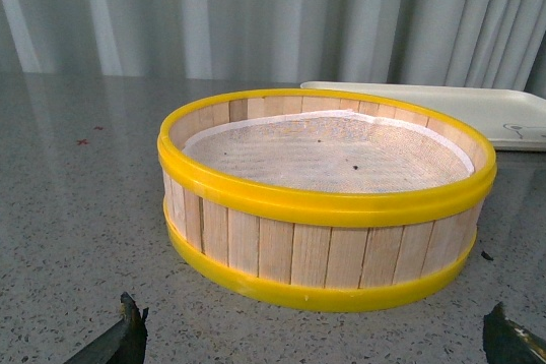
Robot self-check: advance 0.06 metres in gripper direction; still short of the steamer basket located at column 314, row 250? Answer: Yes
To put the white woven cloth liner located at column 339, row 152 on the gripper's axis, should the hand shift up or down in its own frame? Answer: In the gripper's own frame, the vertical direction toward the white woven cloth liner located at column 339, row 152 is down.
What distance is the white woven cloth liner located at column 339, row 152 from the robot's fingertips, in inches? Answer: Around 10.2 inches to the white woven cloth liner located at column 339, row 152.
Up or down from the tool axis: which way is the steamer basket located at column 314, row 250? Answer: To aim directly at the steamer basket located at column 314, row 250, the end effector must shift, in its own frame, down.
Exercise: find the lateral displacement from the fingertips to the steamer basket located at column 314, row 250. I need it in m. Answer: Around 0.010 metres to the right.
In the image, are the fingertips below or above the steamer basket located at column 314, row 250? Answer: In the image, the fingertips are below the steamer basket located at column 314, row 250.
